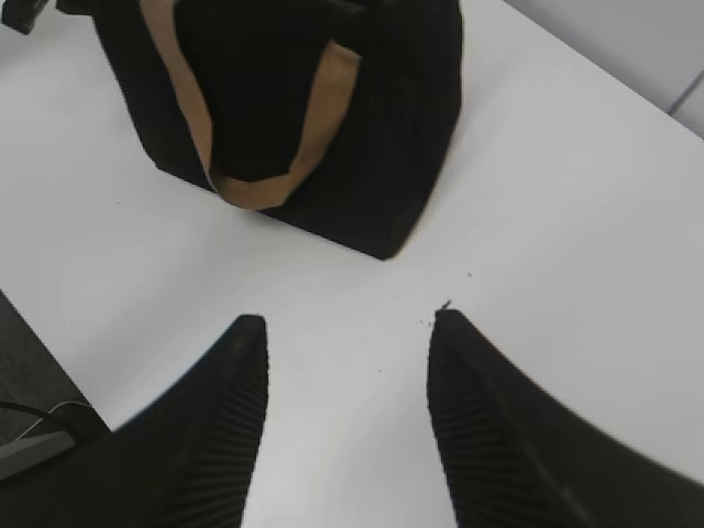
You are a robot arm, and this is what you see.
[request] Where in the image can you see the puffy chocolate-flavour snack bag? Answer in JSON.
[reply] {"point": null}
